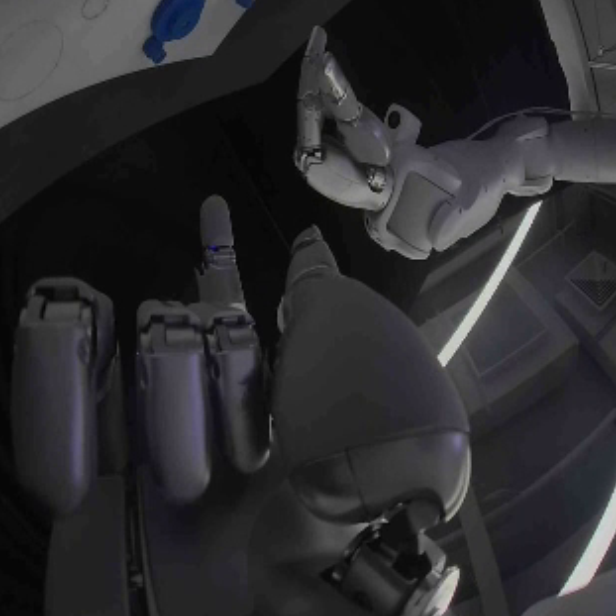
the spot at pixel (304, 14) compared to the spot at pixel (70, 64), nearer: the spot at pixel (70, 64)
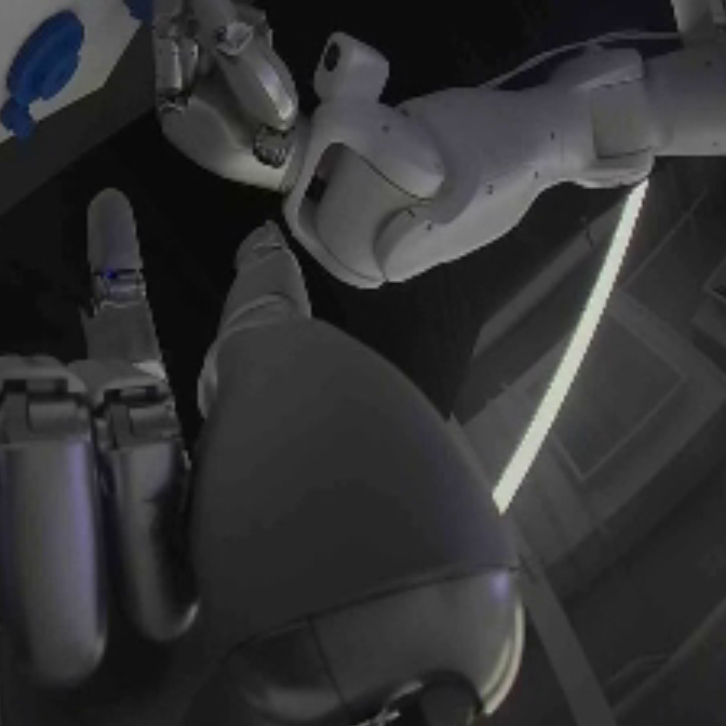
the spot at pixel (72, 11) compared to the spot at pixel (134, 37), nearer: the spot at pixel (72, 11)
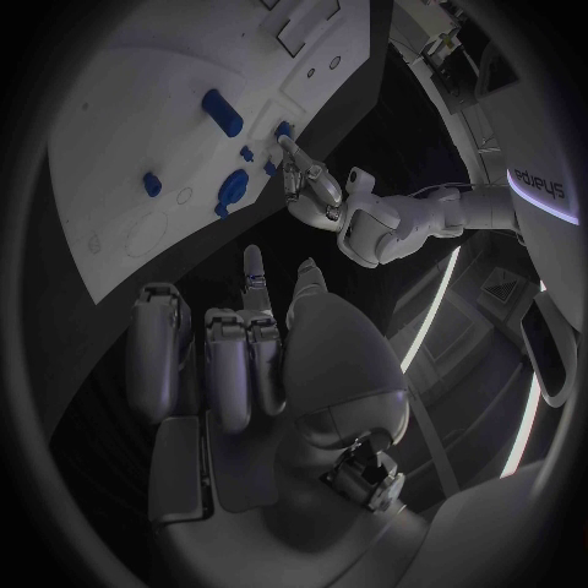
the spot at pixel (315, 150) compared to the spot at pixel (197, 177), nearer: the spot at pixel (197, 177)
